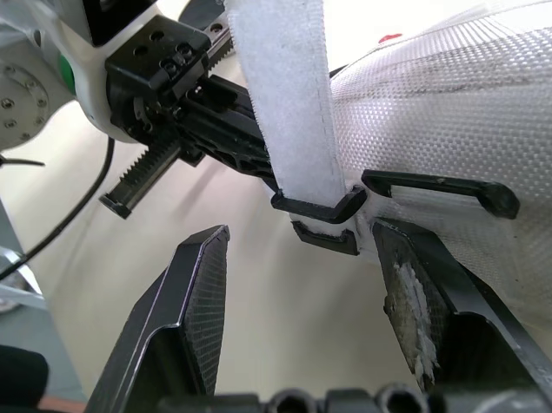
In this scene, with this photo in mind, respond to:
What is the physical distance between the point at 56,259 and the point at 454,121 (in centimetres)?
25.0

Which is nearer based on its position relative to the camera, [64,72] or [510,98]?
[510,98]

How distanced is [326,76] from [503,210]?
1.81 inches

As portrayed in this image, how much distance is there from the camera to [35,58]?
6.15 inches

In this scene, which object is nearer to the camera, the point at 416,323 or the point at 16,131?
the point at 416,323

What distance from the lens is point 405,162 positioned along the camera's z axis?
0.272 ft

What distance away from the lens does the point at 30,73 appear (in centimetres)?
15.9

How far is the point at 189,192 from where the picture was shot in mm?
200

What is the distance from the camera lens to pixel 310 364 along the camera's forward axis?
117mm

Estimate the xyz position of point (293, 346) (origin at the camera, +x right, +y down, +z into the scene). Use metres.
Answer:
(0.007, 0.052, 0.125)

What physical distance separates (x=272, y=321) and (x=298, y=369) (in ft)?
0.070

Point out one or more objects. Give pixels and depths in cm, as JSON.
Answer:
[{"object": "white strap", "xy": [282, 94], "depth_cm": 8.2}]

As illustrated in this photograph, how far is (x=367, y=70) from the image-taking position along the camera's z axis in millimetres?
98

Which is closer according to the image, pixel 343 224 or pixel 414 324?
pixel 414 324

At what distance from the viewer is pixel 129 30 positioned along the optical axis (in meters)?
0.126

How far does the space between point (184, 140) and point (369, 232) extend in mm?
89

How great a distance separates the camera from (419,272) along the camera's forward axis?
74 millimetres

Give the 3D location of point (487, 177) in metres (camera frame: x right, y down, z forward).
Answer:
(0.044, -0.006, 0.070)
